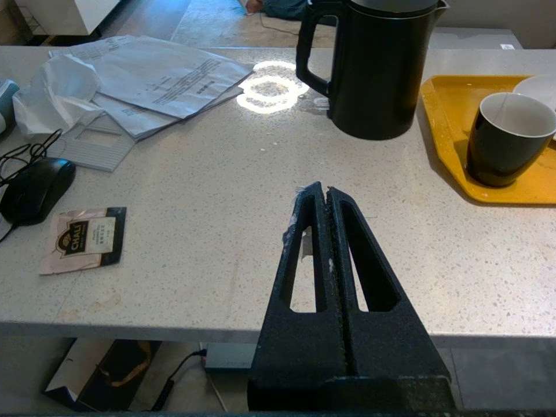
Determine whether the spot at (450, 251) or the spot at (504, 375) is closer to the camera.

The spot at (450, 251).

For this photo, is the spot at (472, 278) or the spot at (122, 140) closer to the camera?

The spot at (472, 278) is the nearer one.

Please estimate how far the spot at (122, 140) lies from the spot at (472, 278).

I'd say 0.52 m.

camera to the spot at (90, 154) distance pls

Its depth is about 0.56 m.

Could you tell me how far apart the spot at (504, 375) and the spot at (406, 238) really are?

Around 0.94 m, point to point.

I'm wondering how far the spot at (90, 154) is from the spot at (450, 251).

Roughly 0.51 m.

What's the camera depth reading for the spot at (384, 27)?

I'd say 0.46 m.

